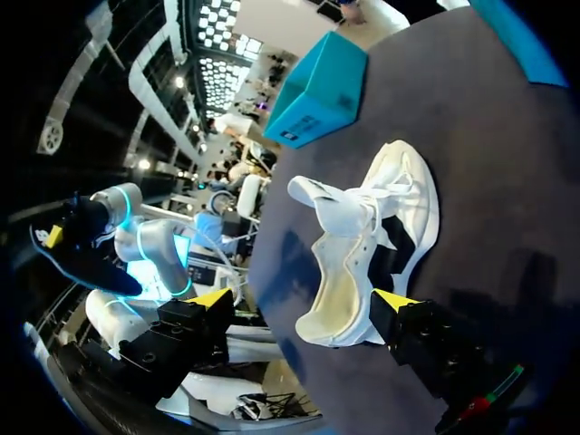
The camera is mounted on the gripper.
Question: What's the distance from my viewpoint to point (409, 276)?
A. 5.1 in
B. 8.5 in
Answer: B

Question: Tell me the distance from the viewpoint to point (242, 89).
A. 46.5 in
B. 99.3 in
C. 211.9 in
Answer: C

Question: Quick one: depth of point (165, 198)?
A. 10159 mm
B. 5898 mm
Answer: B

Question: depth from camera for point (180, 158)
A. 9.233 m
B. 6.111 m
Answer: B

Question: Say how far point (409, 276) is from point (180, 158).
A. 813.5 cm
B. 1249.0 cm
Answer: A

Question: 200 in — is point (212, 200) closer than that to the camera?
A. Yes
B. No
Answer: A

